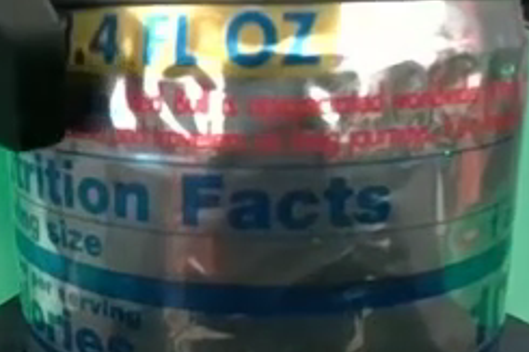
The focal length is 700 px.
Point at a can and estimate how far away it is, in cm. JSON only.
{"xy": [266, 208], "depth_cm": 6.1}
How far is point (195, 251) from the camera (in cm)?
6.2
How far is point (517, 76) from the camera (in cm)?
6.7
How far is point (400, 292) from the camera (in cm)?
6.4
